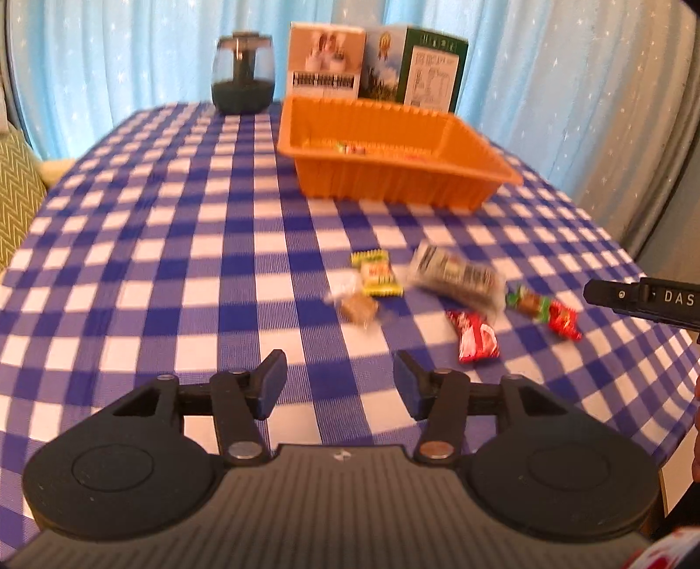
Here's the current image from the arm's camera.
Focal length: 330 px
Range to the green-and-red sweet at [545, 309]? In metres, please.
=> 0.245 metres
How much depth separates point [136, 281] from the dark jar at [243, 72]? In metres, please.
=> 0.293 metres
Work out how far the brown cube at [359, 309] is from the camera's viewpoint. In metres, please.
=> 0.228 metres
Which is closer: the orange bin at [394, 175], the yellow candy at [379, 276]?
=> the yellow candy
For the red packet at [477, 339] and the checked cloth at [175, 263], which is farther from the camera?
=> the checked cloth
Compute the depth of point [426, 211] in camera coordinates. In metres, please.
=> 0.359 metres
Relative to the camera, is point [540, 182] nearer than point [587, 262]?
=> no
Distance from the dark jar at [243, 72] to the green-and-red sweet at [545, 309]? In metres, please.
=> 0.624 metres
